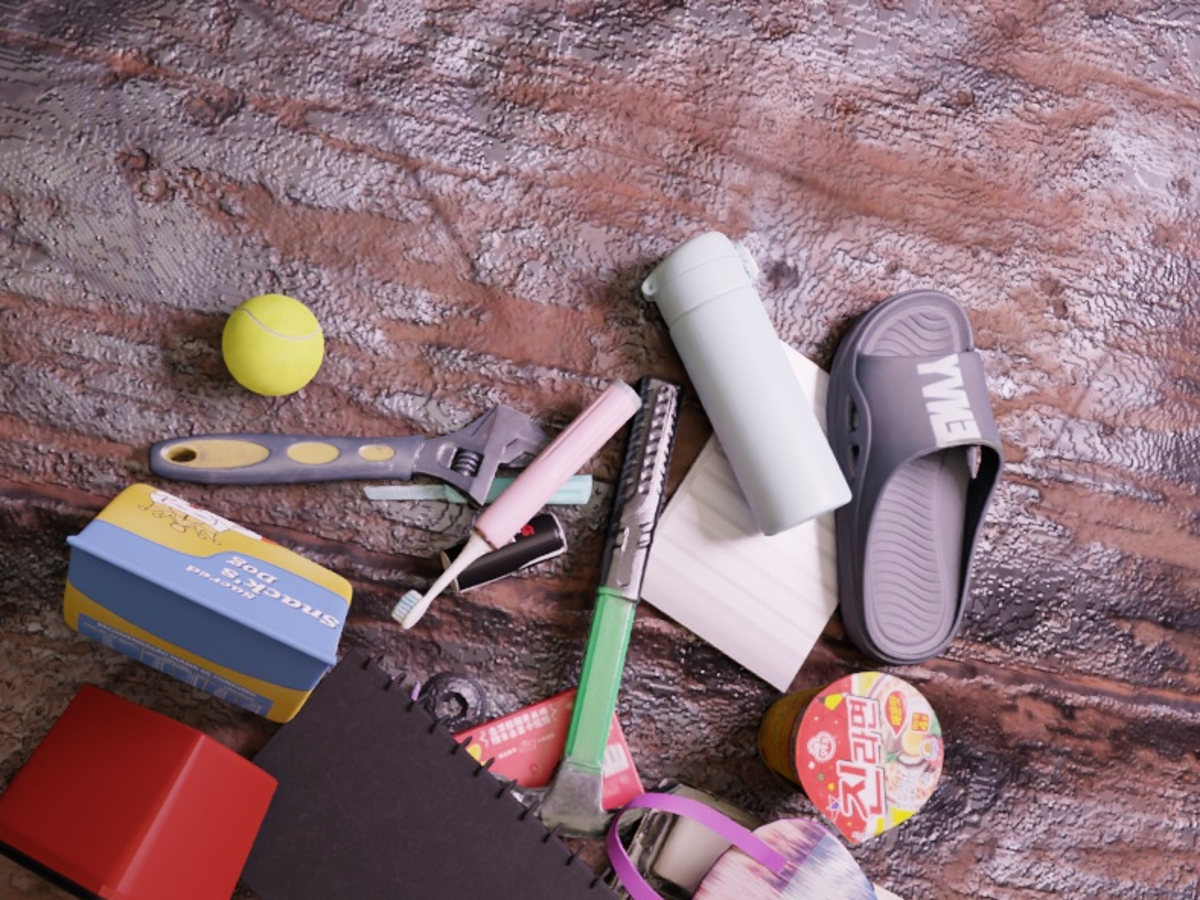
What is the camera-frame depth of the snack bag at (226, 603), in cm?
82.5
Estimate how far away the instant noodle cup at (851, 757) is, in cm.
94.0
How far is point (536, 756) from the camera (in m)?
0.938
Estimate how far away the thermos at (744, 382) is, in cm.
95.3
